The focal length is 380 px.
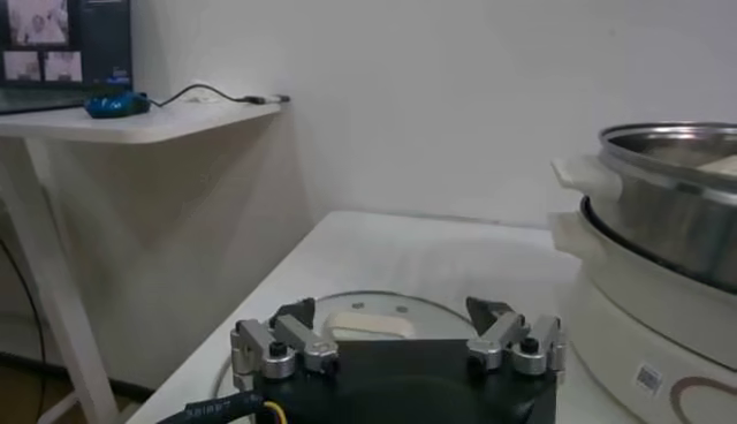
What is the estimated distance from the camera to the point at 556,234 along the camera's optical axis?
1.189ft

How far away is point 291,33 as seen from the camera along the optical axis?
69.6 cm

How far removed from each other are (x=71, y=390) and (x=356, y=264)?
54.40 inches

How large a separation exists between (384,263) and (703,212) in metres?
0.393

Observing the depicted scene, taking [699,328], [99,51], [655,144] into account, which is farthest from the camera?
[99,51]

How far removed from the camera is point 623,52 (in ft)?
1.851

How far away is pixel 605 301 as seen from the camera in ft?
1.088

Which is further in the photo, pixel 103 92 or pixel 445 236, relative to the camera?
pixel 103 92

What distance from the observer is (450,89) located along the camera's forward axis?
0.653 m

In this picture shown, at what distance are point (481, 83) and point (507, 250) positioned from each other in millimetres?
282

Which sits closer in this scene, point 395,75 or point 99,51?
point 395,75

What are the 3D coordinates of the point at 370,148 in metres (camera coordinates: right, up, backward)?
(-0.004, 0.130, -0.730)

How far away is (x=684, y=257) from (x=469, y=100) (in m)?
0.460

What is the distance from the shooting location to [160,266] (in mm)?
1006

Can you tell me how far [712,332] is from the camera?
250 mm

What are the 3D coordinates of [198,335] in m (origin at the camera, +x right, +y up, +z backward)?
(-0.491, -0.340, -1.064)

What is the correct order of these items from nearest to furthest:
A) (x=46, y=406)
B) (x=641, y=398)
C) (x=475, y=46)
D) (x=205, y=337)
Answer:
1. (x=641, y=398)
2. (x=475, y=46)
3. (x=205, y=337)
4. (x=46, y=406)

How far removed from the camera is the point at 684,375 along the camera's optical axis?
0.882 feet

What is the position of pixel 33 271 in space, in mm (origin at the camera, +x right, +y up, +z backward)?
(-762, -125, -843)

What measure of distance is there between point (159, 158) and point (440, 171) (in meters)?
0.649

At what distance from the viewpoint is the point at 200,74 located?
2.552ft

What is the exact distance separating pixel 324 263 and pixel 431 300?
6.99 inches
